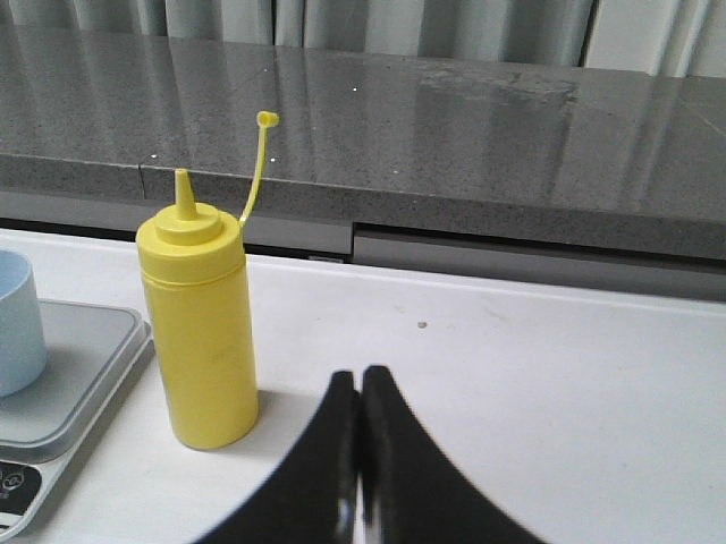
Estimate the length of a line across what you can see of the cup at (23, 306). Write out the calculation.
True span ≈ 9.0 cm
Endpoints: (23, 256), (23, 388)
Span in the image = 388 - 256 = 132 px
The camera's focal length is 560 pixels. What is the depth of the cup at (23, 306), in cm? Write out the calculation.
Depth = focal length * true span / span in the image = 560 * 9.0 / 132 = 38.2 cm
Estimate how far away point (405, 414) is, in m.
0.093
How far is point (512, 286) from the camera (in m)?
0.588
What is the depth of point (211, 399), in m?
0.362
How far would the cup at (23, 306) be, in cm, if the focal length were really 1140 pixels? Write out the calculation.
Depth = focal length * true span / span in the image = 1140 * 9.0 / 132 = 77.7 cm
